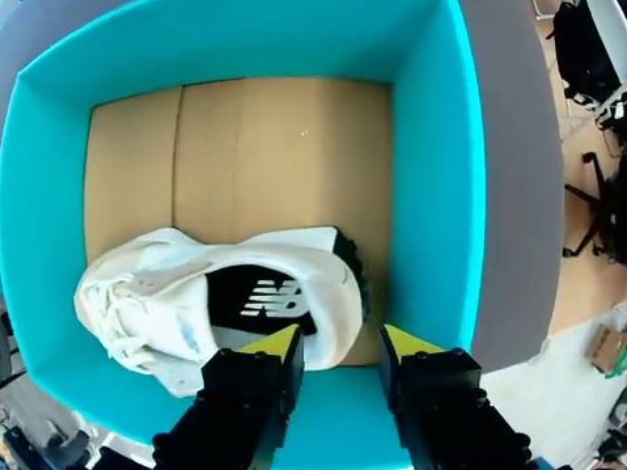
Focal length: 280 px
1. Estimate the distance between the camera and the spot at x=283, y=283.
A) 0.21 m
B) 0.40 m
A
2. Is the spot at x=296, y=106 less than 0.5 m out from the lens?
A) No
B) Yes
B
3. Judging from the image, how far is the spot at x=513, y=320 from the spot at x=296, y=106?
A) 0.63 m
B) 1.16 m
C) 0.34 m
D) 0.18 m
C
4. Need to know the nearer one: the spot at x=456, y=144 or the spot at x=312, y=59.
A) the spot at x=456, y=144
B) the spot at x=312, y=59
A
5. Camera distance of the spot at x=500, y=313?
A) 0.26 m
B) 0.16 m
A
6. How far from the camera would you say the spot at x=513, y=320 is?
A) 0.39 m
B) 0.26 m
B
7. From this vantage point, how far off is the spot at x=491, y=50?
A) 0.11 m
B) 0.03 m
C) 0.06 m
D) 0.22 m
D
